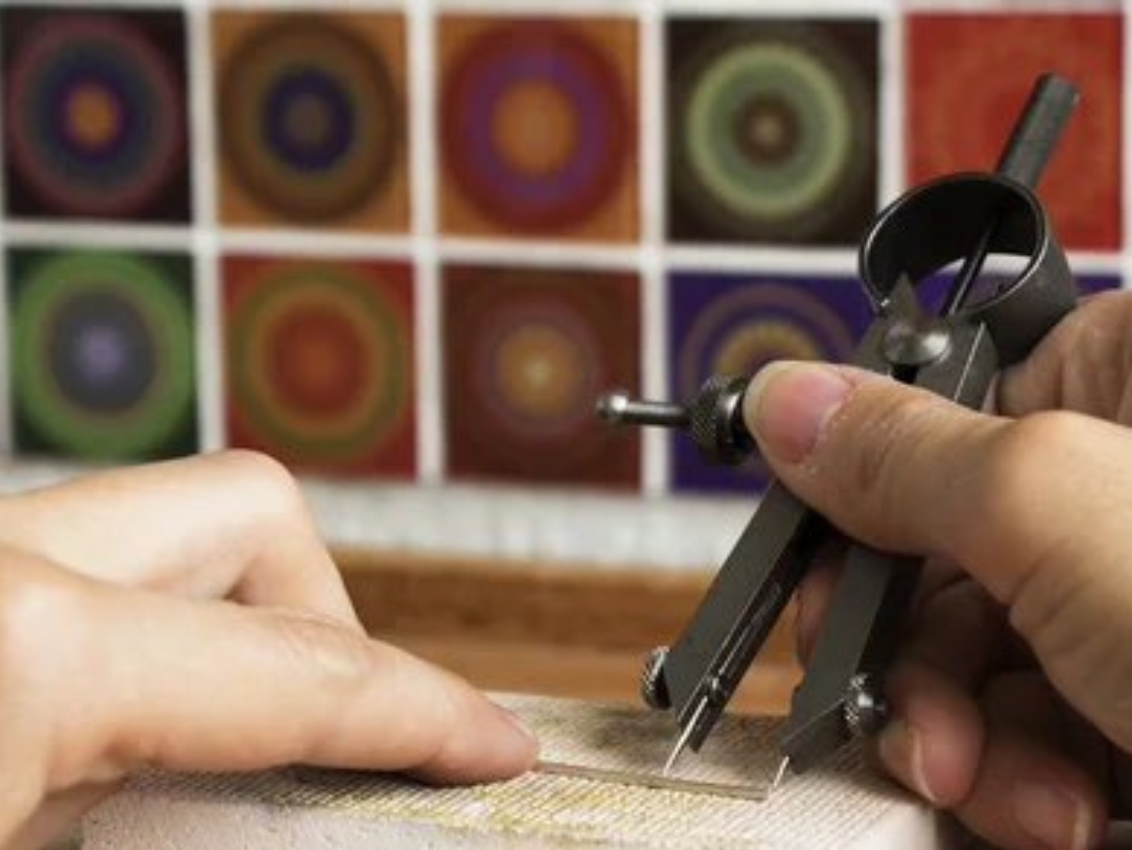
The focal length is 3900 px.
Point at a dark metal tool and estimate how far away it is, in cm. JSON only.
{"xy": [894, 353], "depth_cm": 52.0}
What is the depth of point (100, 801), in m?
0.49
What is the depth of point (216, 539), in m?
0.50
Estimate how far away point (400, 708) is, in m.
0.48
